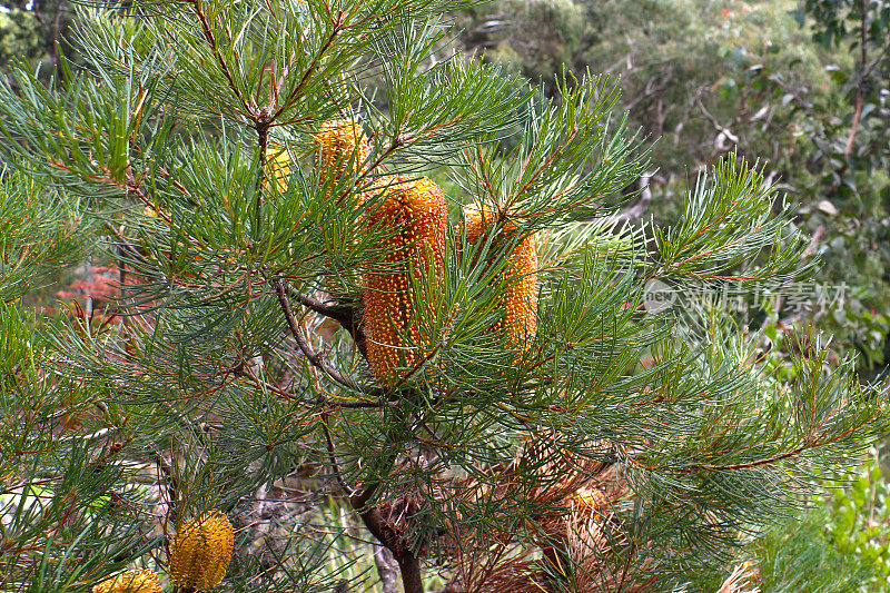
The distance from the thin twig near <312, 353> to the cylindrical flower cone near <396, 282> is 122 mm.
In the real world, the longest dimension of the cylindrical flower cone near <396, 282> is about 160 mm.
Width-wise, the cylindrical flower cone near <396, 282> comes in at 57 mm.
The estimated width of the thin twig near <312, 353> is 9 mm.
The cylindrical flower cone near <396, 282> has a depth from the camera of 743 mm.
